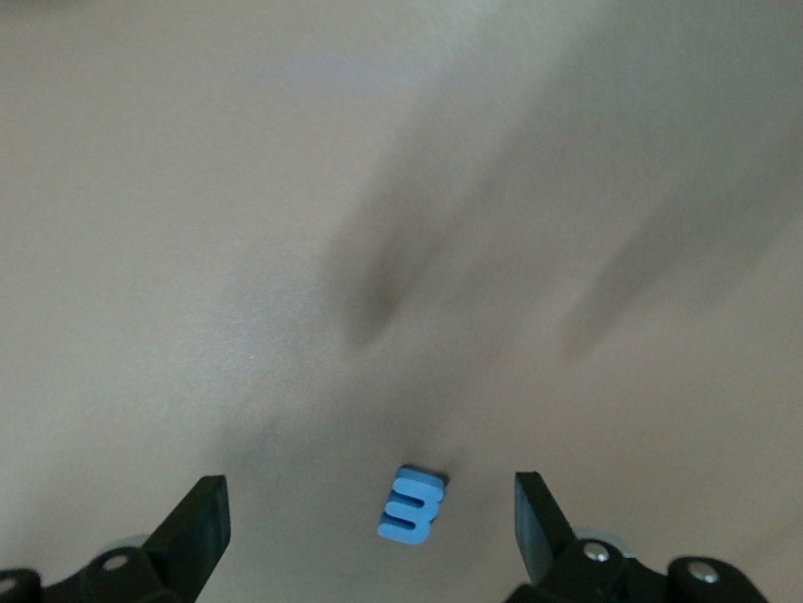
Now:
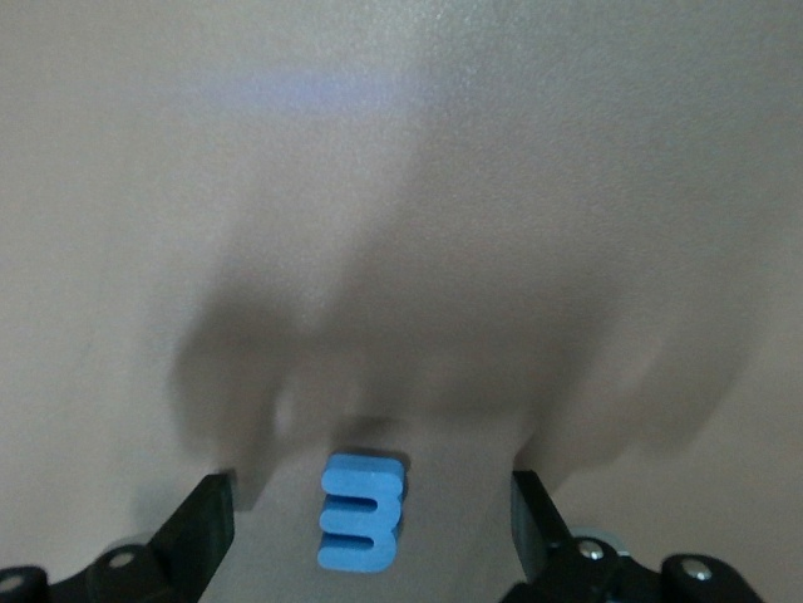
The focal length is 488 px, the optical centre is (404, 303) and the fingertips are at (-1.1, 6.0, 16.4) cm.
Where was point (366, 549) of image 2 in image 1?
[411, 529]
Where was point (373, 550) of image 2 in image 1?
[414, 531]
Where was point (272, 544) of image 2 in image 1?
[349, 515]
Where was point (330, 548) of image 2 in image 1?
[388, 524]
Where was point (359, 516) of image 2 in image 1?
[410, 508]
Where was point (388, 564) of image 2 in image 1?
[423, 540]
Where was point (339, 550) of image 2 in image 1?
[393, 527]
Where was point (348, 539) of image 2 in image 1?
[400, 521]
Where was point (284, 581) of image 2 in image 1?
[353, 539]
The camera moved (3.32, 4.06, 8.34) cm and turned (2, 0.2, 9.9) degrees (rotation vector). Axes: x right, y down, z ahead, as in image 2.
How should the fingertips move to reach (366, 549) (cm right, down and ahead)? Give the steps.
Match in image 1: (411, 529)
Lens distortion: small
With the camera's turn undone = (411, 529) rotated by (-2, -0.2, -9.9) degrees = (450, 545)
Disparity in x = 450 - 366 = 84 px
Pixels from centre = 450 - 404 = 46 px
Depth = (focal length * move right - pixels from centre * move ahead) / disparity = (488 * 3.32 - 46 * 8.34) / 84 = (1620.16 - 383.64) / 84 = 1236.52 / 84 = 14.7 cm
Right of the camera = (x - centre x) * depth / focal length = (366 - 404) * 14.7 / 488 = -1.1 cm
Down from the camera = (y - centre y) * depth / focal length = (549 - 303) * 14.7 / 488 = 7.4 cm
From the fingertips = (right, down, depth) - fingertips = (-1.1, 7.4, 14.7) - (-1.1, 6.0, 16.4) = (0.0, 1.4, -1.7) cm
If I closed now, would that point be between the fingertips? maybe
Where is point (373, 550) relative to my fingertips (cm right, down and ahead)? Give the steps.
Match in image 1: (414, 531)
Lens distortion: small
With the camera's turn undone = (414, 531) rotated by (-2, -0.2, -9.9) degrees = (454, 547)
Disparity in x = 454 - 373 = 81 px
Pixels from centre = 454 - 404 = 50 px
Depth = (focal length * move right - pixels from centre * move ahead) / disparity = (488 * 3.32 - 50 * 8.34) / 81 = (1620.16 - 417) / 81 = 1203.16 / 81 = 14.9 cm
Right of the camera = (x - centre x) * depth / focal length = (373 - 404) * 14.9 / 488 = -0.9 cm
Down from the camera = (y - centre y) * depth / focal length = (550 - 303) * 14.9 / 488 = 7.5 cm
From the fingertips = (right, down, depth) - fingertips = (-0.9, 7.5, 14.9) - (-1.1, 6.0, 16.4) = (0.2, 1.5, -1.5) cm
If I closed now, would that point be between the fingertips? maybe
